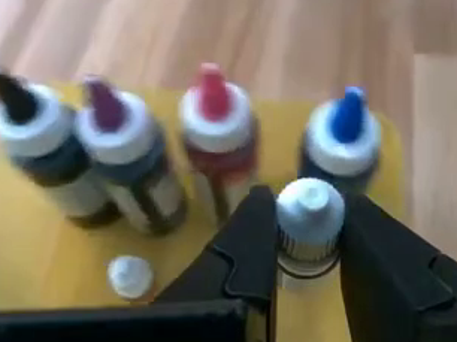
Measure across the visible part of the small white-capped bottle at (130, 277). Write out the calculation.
Actual size ≈ 2.0 cm
Edge pixels: (106, 277), (153, 277)
Size in the image = 153 - 106 = 47 px
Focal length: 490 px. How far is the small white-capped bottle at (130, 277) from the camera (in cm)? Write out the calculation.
Depth = focal length × actual size / size in the image = 490 × 2.0 / 47 = 20.9 cm
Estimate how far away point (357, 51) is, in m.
0.34
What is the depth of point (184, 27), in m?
0.34
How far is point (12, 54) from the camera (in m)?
0.33
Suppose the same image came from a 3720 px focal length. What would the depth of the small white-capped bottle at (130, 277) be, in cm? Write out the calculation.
Depth = focal length × actual size / size in the image = 3720 × 2.0 / 47 = 158.3 cm
